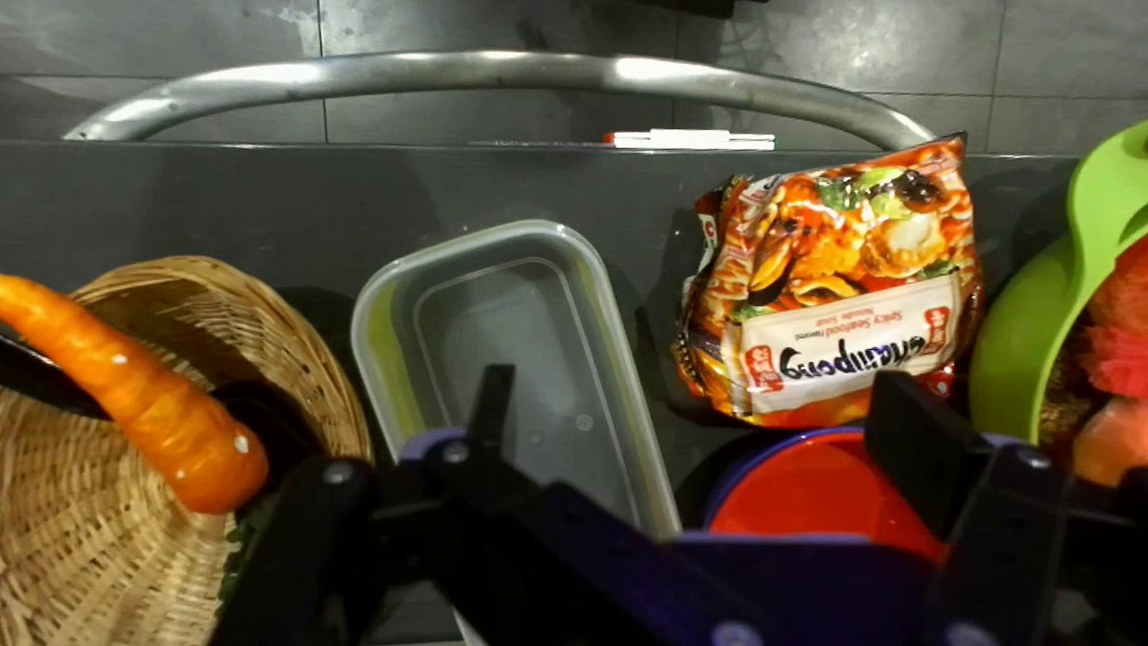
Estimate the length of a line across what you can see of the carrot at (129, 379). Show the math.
Physical span ~ 11.8 cm
Opposite edges: (32, 282), (249, 499)
Span in pixels = sqrt((249 - 32)**2 + (499 - 282)**2) = 307 px
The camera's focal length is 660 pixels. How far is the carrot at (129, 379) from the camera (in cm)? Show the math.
Distance from the camera = focal length * physical span / span in pixels = 660 * 11.8 / 307 = 25.4 cm
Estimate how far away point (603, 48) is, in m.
1.167
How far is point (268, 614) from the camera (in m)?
0.080
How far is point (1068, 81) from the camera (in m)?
1.270
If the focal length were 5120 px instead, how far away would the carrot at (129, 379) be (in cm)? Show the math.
Distance from the camera = focal length * physical span / span in pixels = 5120 * 11.8 / 307 = 196.8 cm
